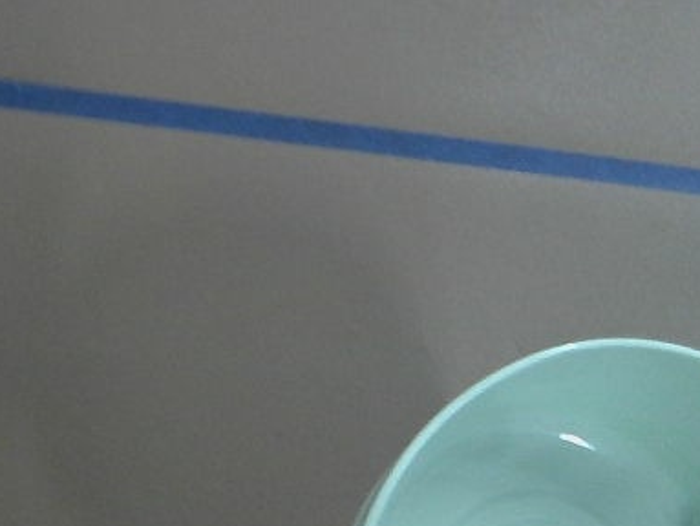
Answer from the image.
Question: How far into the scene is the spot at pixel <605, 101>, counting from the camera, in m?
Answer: Somewhere near 0.324 metres.

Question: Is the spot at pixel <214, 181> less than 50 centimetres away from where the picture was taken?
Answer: Yep

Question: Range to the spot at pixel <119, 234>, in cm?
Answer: It's roughly 27.3 centimetres from the lens.

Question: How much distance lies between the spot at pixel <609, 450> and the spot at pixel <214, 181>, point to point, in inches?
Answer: That's roughly 5.7 inches.

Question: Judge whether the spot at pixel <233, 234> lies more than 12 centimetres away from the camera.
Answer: Yep

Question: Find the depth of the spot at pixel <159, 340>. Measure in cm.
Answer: Its depth is about 27.0 centimetres.

